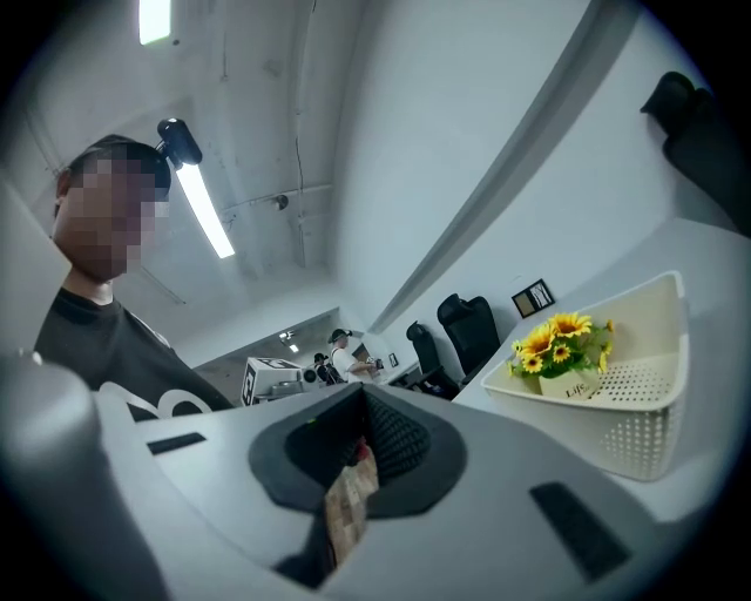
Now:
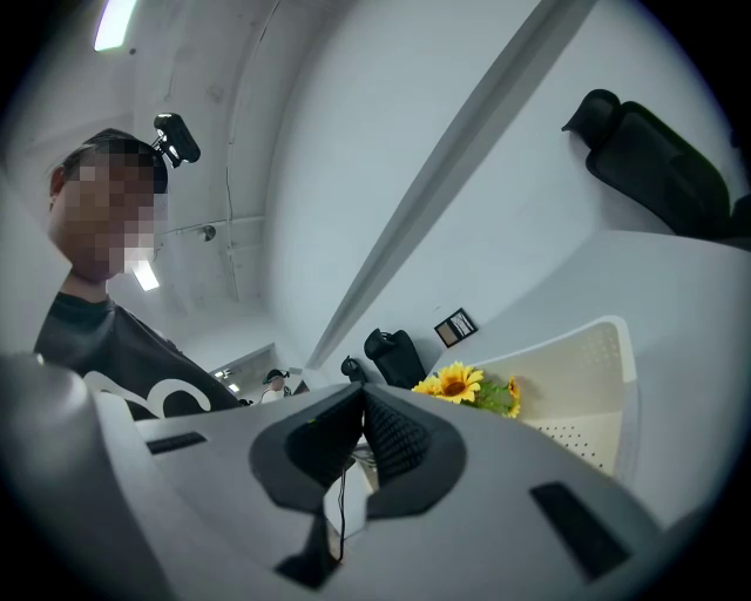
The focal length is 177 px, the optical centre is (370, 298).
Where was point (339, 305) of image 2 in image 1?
[414, 271]
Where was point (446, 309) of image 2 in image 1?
[526, 279]
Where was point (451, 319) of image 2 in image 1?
[529, 290]
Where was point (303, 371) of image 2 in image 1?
[364, 335]
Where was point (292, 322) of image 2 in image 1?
[359, 287]
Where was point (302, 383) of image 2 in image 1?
[361, 346]
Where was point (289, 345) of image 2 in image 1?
[353, 310]
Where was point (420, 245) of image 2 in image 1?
[504, 213]
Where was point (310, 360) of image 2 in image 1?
[373, 325]
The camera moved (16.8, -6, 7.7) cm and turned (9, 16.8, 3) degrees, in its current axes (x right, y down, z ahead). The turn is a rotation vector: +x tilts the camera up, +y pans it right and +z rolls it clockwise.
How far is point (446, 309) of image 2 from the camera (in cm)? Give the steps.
In image 1: (526, 279)
Lens distortion: too large to triangulate
Depth by eye ~ 96.4 cm
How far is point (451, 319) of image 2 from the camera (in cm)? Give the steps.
In image 1: (529, 290)
Lens distortion: too large to triangulate
Depth by eye ~ 94.9 cm
